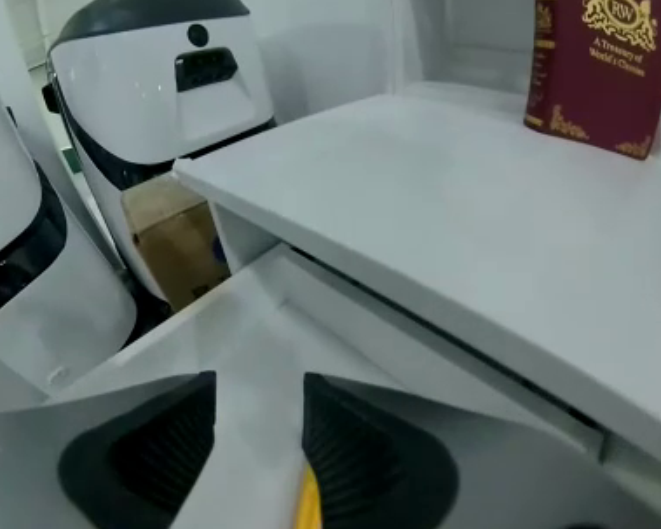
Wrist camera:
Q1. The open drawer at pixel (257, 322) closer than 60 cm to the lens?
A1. Yes.

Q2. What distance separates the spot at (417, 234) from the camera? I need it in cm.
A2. 11.7 cm.

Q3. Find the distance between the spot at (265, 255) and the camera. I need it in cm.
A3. 28.8 cm.

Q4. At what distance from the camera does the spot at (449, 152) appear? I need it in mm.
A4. 186 mm.

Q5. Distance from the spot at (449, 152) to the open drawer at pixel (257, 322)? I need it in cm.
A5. 26.6 cm.

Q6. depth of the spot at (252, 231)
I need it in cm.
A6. 27.5 cm.

